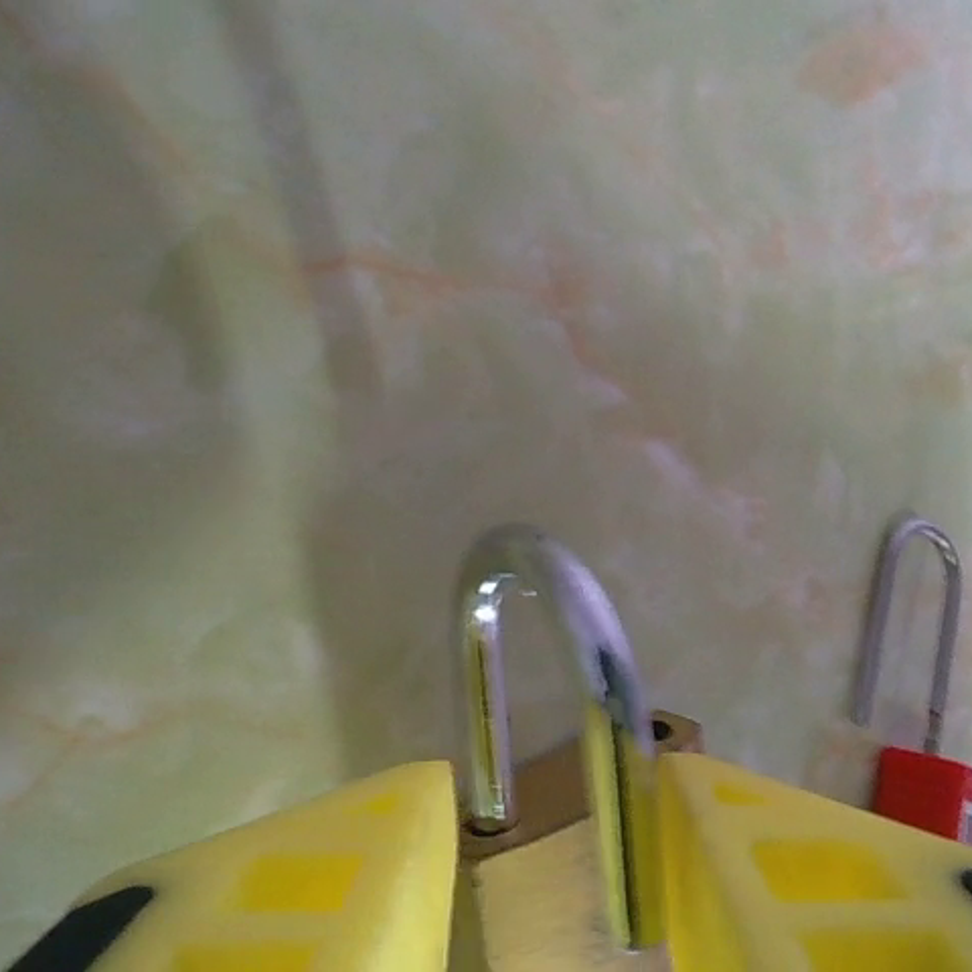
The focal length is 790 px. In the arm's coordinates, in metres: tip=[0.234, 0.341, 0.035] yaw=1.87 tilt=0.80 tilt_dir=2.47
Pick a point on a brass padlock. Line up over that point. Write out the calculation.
Brass padlock: pixel (561, 869)
Spot straight below the gripper: (557, 796)
Offset right in the image ≈ 0.006 m
Offset up in the image ≈ -0.013 m
Image right, in the arm's axes = (cos(yaw), sin(yaw)) = (cos(1.87), sin(1.87)) = (-0.295, 0.956)
Image up, in the arm's axes = (-sin(yaw), cos(yaw)) = (-0.956, -0.295)
Move = offset right × image right + offset up × image up = 0.006 × (-0.295, 0.956) + (-0.013) × (-0.956, -0.295) = (0.011, 0.010) m
Target = tip + move = (0.234, 0.341) + (0.011, 0.010) = (0.245, 0.351) m
Length of the move = √(0.011² + 0.010²) = 0.015 m
Already lined up (within 0.02 m)? 0.015 < 0.02, so yes
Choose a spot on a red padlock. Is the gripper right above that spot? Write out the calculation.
Red padlock: pixel (926, 790)
Spot straight below the gripper: (557, 796)
Offset right in the image ≈ 0.134 m
Offset up in the image ≈ -0.041 m
Image right, in the arm's axes = (cos(yaw), sin(yaw)) = (cos(1.87), sin(1.87)) = (-0.295, 0.956)
Image up, in the arm's axes = (-sin(yaw), cos(yaw)) = (-0.956, -0.295)
Move = offset right × image right + offset up × image up = 0.134 × (-0.295, 0.956) + (-0.041) × (-0.956, -0.295) = (0.000, 0.140) m
Target = tip + move = (0.234, 0.341) + (0.000, 0.140) = (0.234, 0.481) m
Length of the move = √(0.000² + 0.140²) = 0.140 m
Lined up (within 0.02 m)? 0.140 ≥ 0.02, so no
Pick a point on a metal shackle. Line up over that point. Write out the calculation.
Metal shackle: pixel (908, 527)
Spot straight below the gripper: (557, 796)
Offset right in the image ≈ 0.150 m
Offset up in the image ≈ 0.022 m
Image right, in the arm's axes = (cos(yaw), sin(yaw)) = (cos(1.87), sin(1.87)) = (-0.295, 0.956)
Image up, in the arm's axes = (-sin(yaw), cos(yaw)) = (-0.956, -0.295)
Move = offset right × image right + offset up × image up = 0.150 × (-0.295, 0.956) + 0.022 × (-0.956, -0.295) = (-0.065, 0.137) m
Target = tip + move = (0.234, 0.341) + (-0.065, 0.137) = (0.169, 0.478) m
Length of the move = √((-0.065)² + 0.137²) = 0.152 m
Already lined up (within 0.02 m)? 0.152 ≥ 0.02, so no
